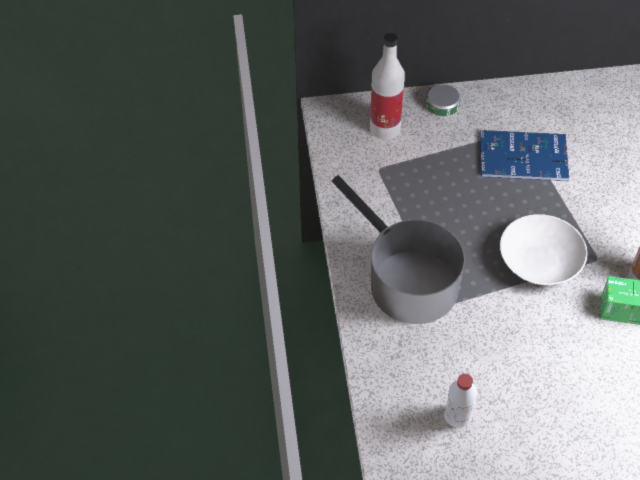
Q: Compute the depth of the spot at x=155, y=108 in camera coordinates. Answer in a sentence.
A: The range from the camera to the spot at x=155, y=108 is 3.54 m.
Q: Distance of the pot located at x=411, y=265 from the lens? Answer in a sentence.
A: The camera is separated from the pot located at x=411, y=265 by 2.40 m.
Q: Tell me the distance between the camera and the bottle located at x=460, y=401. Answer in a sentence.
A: The bottle located at x=460, y=401 is at a depth of 2.08 m.
